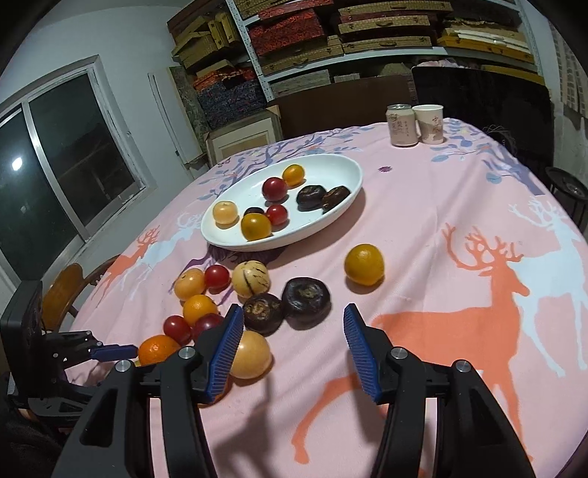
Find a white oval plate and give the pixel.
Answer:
(307,220)

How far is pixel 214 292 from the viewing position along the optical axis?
255mm

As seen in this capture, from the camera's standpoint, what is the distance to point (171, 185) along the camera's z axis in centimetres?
142.4

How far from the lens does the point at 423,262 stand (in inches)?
7.02

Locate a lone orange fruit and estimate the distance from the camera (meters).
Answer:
[365, 264], 0.185 meters

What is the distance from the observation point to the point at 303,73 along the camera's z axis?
116.7cm

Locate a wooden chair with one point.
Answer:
[66,291]

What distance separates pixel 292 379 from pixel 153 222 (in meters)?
0.543

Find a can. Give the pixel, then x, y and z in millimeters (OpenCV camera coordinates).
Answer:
(402, 126), at (226, -240, 402)

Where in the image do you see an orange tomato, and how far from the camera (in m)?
(256, 226), 0.275 m

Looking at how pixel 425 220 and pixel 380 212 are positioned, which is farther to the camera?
pixel 380 212

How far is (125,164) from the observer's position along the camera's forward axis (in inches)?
46.26

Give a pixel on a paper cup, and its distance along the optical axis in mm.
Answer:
[429,123], 380 mm

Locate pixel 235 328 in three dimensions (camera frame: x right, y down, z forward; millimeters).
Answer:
(-28, 43, 103)

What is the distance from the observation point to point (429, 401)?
0.102m

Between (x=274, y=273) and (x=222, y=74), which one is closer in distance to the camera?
(x=274, y=273)

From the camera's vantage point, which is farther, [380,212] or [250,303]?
[380,212]

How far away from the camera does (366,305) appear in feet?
0.580

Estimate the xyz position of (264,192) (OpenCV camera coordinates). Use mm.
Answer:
(-46, -72, 351)

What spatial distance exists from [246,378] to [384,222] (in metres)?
0.219

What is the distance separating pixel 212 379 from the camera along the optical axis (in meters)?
0.064

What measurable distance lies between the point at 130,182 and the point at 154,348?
5.044 feet

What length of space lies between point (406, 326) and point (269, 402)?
119 millimetres
